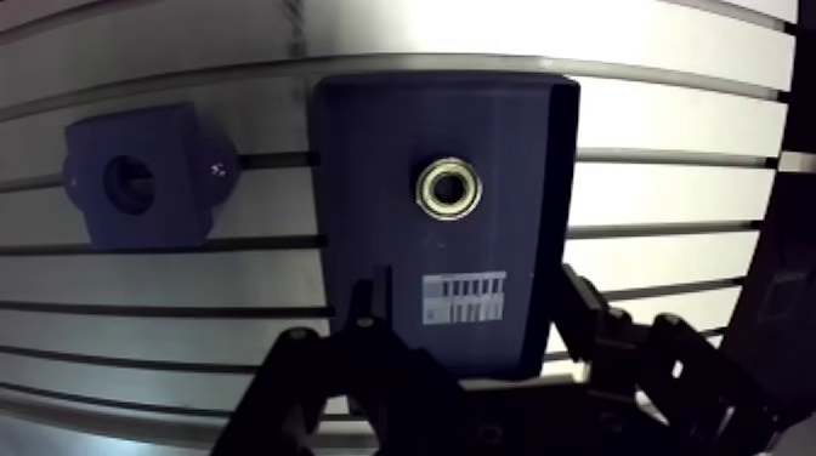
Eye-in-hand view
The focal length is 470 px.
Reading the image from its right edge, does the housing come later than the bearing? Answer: yes
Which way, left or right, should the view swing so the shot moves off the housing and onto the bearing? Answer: right
